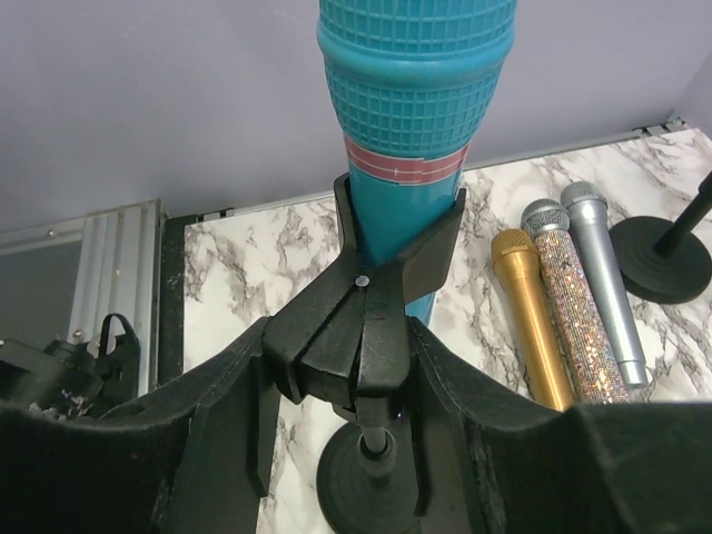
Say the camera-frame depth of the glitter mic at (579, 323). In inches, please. Around 15.9 inches.
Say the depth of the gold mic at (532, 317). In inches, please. Around 16.3 inches.
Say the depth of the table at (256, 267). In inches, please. Around 19.9 inches.
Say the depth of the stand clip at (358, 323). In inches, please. Around 4.5 inches.
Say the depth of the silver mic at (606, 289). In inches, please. Around 16.8 inches.
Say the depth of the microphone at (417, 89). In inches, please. Around 3.6 inches.
